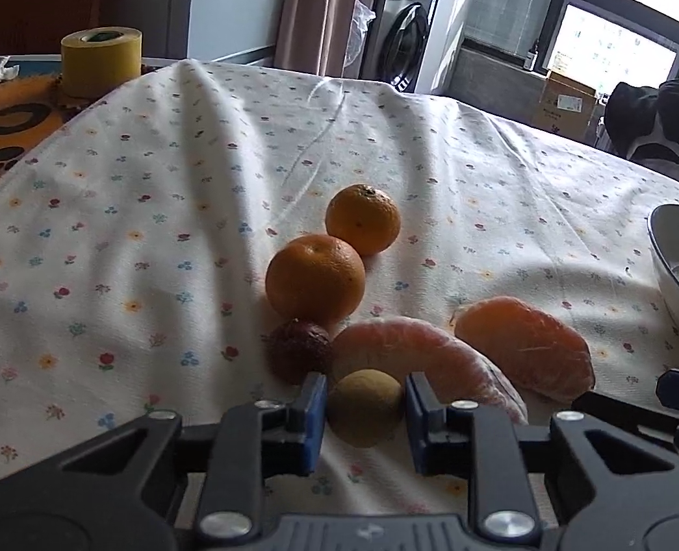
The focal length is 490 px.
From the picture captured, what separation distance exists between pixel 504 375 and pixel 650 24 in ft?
9.164

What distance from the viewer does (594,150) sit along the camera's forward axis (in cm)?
49.0

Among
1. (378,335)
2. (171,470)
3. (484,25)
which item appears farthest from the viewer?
(484,25)

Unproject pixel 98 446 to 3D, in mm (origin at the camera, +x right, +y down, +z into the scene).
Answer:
(-46, 33, 80)

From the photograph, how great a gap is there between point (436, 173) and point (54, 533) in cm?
32.3

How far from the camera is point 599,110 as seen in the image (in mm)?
2171

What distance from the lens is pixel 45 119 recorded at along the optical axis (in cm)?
33.5

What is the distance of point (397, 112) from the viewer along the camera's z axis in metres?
0.426

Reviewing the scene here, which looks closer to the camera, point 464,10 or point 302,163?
point 302,163

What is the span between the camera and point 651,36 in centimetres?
202.8

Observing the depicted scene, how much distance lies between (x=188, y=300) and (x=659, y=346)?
265mm

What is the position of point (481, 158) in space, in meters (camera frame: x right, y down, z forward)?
(0.121, -0.100, 0.394)

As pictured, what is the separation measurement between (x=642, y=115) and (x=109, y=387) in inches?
50.79

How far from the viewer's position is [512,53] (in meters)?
2.517

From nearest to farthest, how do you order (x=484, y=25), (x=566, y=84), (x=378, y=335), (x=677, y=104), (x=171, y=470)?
(x=171, y=470) → (x=378, y=335) → (x=677, y=104) → (x=566, y=84) → (x=484, y=25)

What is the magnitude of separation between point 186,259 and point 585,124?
2.452 m

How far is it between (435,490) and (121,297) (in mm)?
156

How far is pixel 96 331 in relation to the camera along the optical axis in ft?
0.611

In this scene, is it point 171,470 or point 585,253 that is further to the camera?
point 585,253

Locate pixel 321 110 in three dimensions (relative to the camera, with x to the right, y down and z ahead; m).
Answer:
(-0.017, -0.146, 0.411)

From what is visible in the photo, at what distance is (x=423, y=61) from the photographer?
206.6 centimetres

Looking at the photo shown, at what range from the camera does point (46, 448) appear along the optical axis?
144 millimetres

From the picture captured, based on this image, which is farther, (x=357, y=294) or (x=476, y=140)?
(x=476, y=140)
